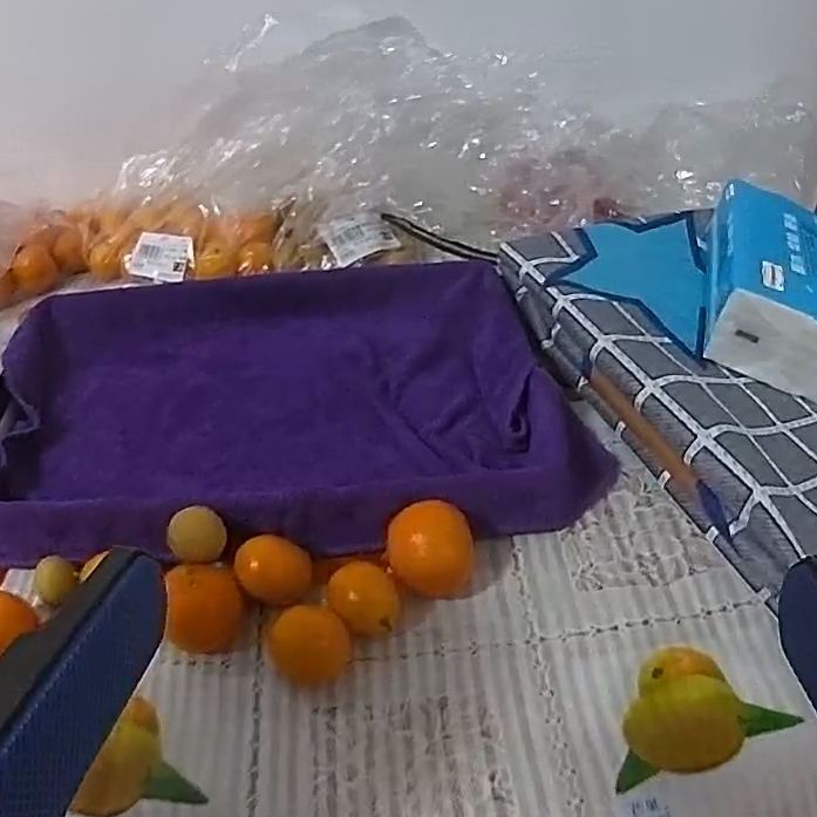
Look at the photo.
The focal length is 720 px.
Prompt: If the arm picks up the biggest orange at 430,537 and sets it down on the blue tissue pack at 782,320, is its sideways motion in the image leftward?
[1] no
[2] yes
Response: [1]

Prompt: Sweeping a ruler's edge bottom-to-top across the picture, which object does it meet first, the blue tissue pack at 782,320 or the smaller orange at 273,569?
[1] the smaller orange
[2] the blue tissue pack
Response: [1]

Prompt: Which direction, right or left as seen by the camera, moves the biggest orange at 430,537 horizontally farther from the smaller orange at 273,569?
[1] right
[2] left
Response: [1]

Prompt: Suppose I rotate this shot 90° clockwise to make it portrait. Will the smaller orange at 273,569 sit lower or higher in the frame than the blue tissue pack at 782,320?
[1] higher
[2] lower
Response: [1]

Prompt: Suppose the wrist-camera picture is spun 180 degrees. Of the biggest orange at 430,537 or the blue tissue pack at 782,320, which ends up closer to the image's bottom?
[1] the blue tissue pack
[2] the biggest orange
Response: [1]

